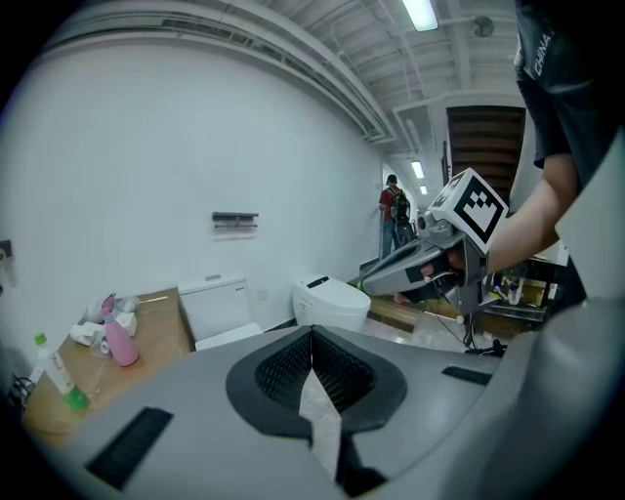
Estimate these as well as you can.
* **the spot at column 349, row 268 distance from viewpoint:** 210.8 cm
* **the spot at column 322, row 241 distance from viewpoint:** 163.2 cm
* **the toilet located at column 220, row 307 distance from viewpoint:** 70.0 cm
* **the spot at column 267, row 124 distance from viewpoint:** 98.3 cm
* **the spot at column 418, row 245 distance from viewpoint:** 16.6 cm
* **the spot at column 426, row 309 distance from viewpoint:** 150.1 cm
